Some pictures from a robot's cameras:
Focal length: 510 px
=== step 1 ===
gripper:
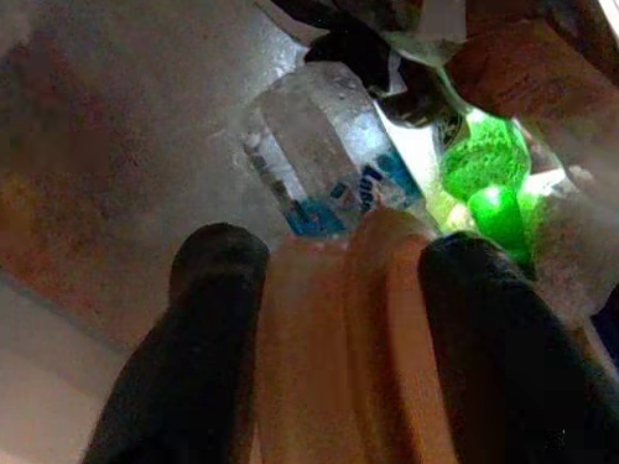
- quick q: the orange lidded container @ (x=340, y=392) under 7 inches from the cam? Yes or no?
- yes
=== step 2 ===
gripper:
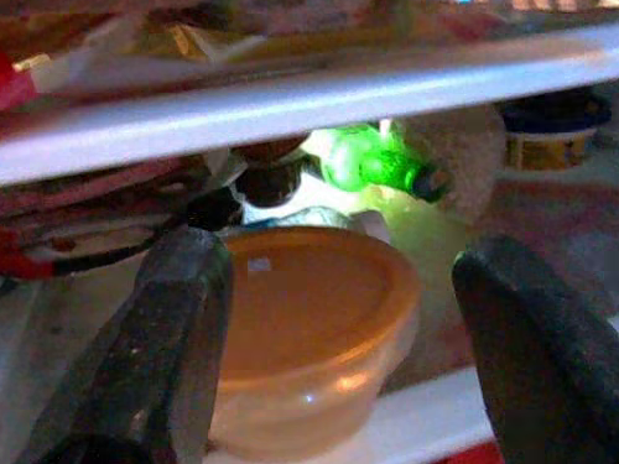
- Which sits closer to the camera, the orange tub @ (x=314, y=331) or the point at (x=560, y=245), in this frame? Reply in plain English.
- Between the orange tub @ (x=314, y=331) and the point at (x=560, y=245), the lens is nearest to the orange tub @ (x=314, y=331).
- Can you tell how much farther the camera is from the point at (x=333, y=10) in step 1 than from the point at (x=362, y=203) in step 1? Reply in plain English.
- The depth offset of the point at (x=333, y=10) in step 1 relative to the point at (x=362, y=203) in step 1 is 2.4 inches.
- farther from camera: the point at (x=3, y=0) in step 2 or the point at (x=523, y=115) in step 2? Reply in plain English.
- Between the point at (x=3, y=0) in step 2 and the point at (x=523, y=115) in step 2, the greater distance from the camera belongs to the point at (x=523, y=115) in step 2.
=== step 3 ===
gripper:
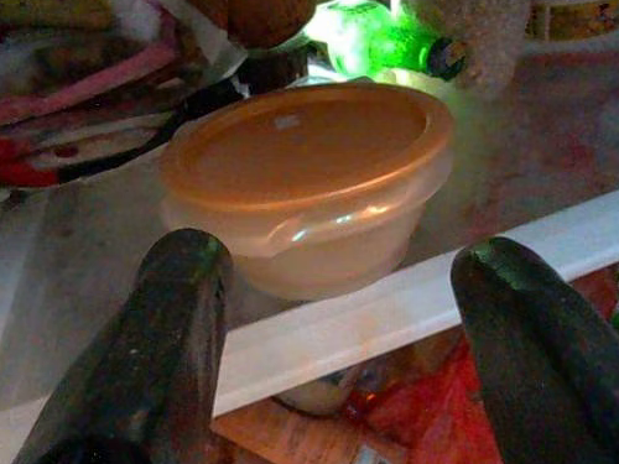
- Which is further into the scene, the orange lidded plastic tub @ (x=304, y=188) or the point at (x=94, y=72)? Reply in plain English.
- Looking at the orange lidded plastic tub @ (x=304, y=188) and the point at (x=94, y=72), the one further back is the point at (x=94, y=72).
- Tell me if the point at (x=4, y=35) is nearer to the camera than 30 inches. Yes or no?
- yes
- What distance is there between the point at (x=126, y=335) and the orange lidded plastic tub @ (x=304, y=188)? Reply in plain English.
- As the crow flies, the point at (x=126, y=335) to the orange lidded plastic tub @ (x=304, y=188) is 5.0 inches.
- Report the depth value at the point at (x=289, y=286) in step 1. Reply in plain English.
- The camera is separated from the point at (x=289, y=286) in step 1 by 3.9 inches.
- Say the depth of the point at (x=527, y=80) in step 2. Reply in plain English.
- The distance between the lens and the point at (x=527, y=80) in step 2 is 6.0 inches.
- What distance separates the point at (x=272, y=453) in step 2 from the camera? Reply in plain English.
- The z-distance from the camera to the point at (x=272, y=453) in step 2 is 7.5 inches.
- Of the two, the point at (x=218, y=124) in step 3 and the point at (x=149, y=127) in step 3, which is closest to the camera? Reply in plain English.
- Out of the point at (x=218, y=124) in step 3 and the point at (x=149, y=127) in step 3, closest to the camera is the point at (x=218, y=124) in step 3.
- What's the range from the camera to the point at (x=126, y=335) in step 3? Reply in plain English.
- From the lens, the point at (x=126, y=335) in step 3 is about 2.6 inches away.
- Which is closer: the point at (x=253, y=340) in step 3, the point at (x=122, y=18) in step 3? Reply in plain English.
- Looking at the point at (x=253, y=340) in step 3 and the point at (x=122, y=18) in step 3, the camera sits closer to the point at (x=253, y=340) in step 3.
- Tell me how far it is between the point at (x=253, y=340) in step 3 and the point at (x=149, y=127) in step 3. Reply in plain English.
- The segment joining the point at (x=253, y=340) in step 3 and the point at (x=149, y=127) in step 3 has a length of 9.2 inches.
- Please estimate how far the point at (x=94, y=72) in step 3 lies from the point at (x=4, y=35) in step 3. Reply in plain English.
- Between the point at (x=94, y=72) in step 3 and the point at (x=4, y=35) in step 3, the distance is 3.4 inches.
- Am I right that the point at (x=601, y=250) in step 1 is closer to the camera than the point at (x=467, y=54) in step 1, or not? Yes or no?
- no
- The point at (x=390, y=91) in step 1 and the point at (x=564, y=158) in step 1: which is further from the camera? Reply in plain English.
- Given the point at (x=390, y=91) in step 1 and the point at (x=564, y=158) in step 1, the farther one from the lens is the point at (x=564, y=158) in step 1.
